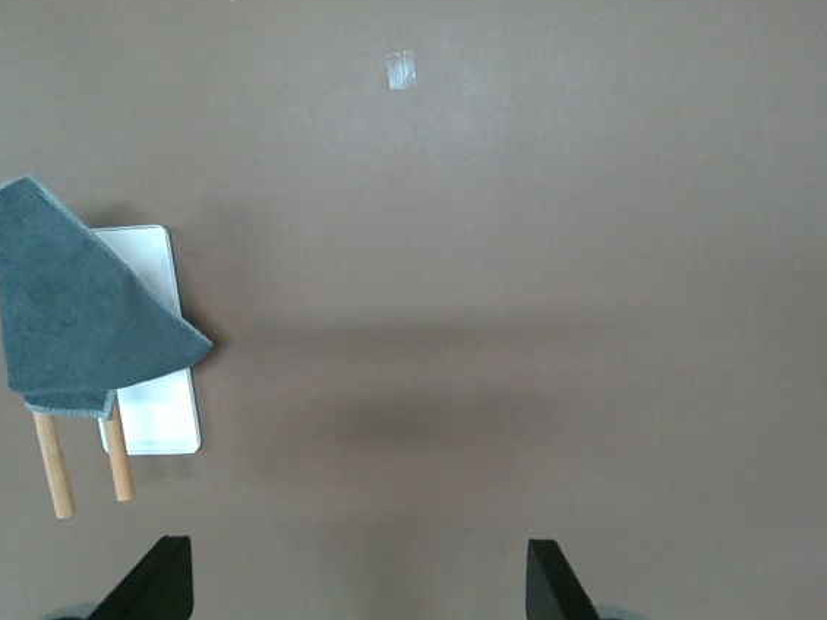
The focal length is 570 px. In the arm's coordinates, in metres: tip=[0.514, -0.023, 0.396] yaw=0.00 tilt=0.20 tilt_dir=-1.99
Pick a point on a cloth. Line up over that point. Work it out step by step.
Cloth: at (87, 332)
Spot straight below the gripper: (420, 289)
Offset right in the image ≈ -0.265 m
Offset up in the image ≈ -0.011 m
Image right, in the arm's axes = (cos(yaw), sin(yaw)) = (cos(0.00), sin(0.00)) = (1.000, 0.000)
Image up, in the arm's axes = (-sin(yaw), cos(yaw)) = (0.000, 1.000)
Move = offset right * image right + offset up * image up = -0.265 * (1.000, 0.000) + (-0.011) * (0.000, 1.000) = (-0.265, -0.011) m
New position = tip + move = (0.514, -0.023) + (-0.265, -0.011) = (0.249, -0.034) m
Distance to move = sqrt((-0.265)^2 + (-0.011)^2) = 0.265 m
Already lined up (within 0.02 m)? 0.265 >= 0.02, so no
